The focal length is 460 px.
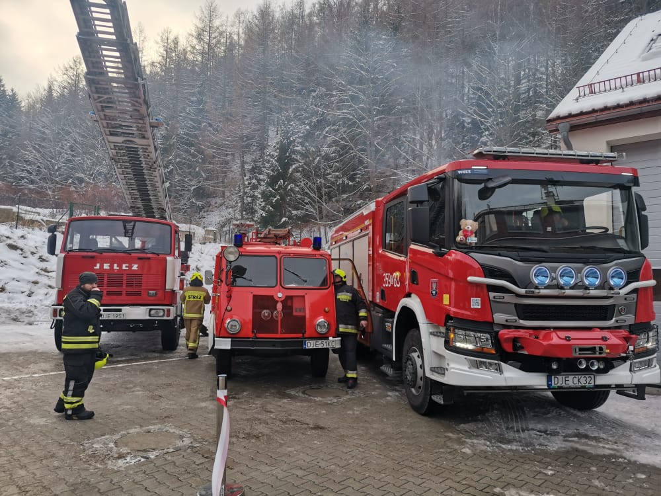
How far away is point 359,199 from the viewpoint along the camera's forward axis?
28.3m

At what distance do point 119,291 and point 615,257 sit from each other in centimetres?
799

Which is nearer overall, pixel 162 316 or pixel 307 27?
pixel 162 316

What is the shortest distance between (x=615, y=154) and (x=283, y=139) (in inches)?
1127

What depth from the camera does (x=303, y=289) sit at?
7.16 m

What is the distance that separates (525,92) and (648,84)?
631 inches

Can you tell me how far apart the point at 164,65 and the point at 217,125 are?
12.4m

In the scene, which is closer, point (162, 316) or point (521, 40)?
point (162, 316)

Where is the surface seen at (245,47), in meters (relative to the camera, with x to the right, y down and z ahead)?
(-7.76, -18.26, 41.66)

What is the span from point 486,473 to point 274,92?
36.6 meters

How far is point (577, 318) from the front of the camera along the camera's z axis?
4.63 meters

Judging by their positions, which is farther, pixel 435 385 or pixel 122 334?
pixel 122 334

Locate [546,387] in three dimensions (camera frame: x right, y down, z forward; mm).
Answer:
(2158, 1394, 4547)

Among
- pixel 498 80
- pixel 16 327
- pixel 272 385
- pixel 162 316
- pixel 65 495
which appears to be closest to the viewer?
pixel 65 495

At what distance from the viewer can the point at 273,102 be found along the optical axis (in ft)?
123

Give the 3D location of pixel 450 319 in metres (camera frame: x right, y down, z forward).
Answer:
(1.28, 0.76, 4.85)

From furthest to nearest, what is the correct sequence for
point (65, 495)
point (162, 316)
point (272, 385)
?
point (162, 316) → point (272, 385) → point (65, 495)

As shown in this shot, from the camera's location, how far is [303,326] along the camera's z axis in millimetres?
6895

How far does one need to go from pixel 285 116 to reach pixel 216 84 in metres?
14.8

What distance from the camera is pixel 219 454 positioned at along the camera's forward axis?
3.17 metres

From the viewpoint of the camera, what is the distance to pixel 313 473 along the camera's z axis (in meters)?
3.90

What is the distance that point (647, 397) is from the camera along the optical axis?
655 cm

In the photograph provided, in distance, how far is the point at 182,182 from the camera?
4031 cm
